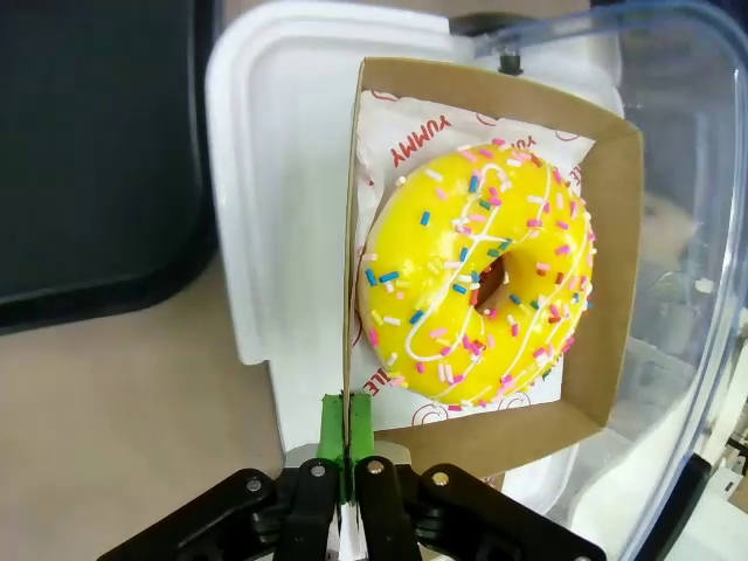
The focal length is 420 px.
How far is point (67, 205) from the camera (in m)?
0.17
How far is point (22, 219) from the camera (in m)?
0.16
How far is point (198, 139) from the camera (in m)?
0.19
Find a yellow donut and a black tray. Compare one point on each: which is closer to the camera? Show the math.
Yellow donut: at (486, 203), depth: about 10.7 cm
Black tray: at (108, 221), depth: about 18.1 cm
Comparison: 10.7 < 18.1
Closer to the camera: yellow donut
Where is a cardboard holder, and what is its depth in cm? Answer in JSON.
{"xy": [486, 443], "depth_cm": 15.8}
